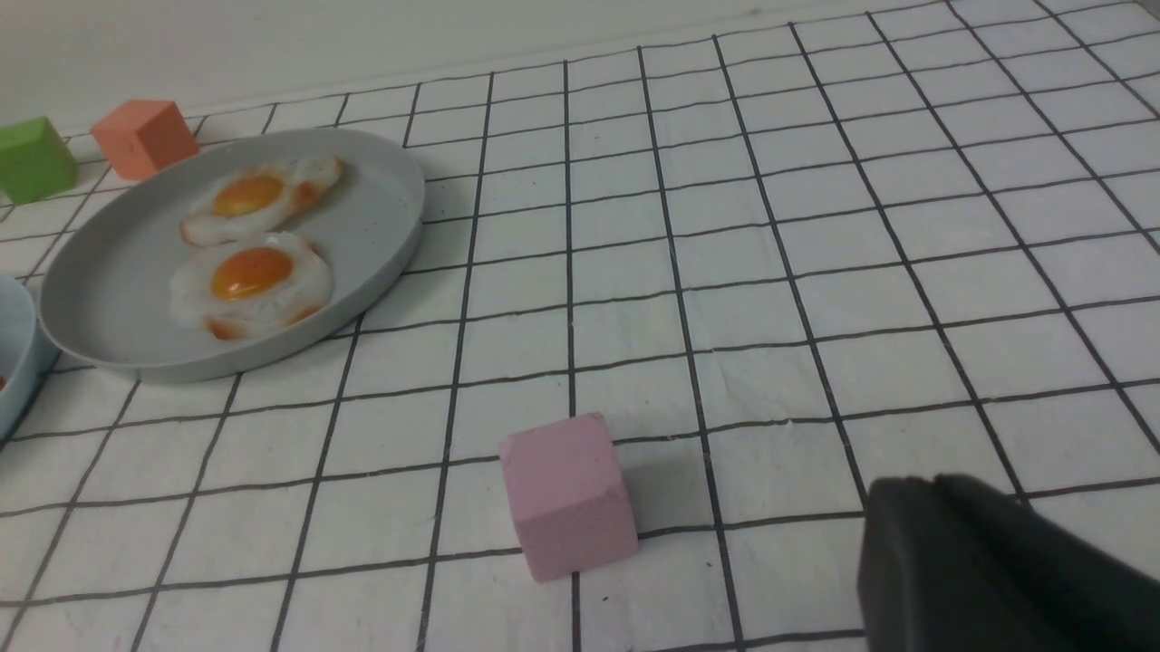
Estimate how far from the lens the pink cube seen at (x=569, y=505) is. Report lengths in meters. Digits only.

0.240

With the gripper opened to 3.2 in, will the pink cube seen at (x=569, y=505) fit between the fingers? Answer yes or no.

Yes.

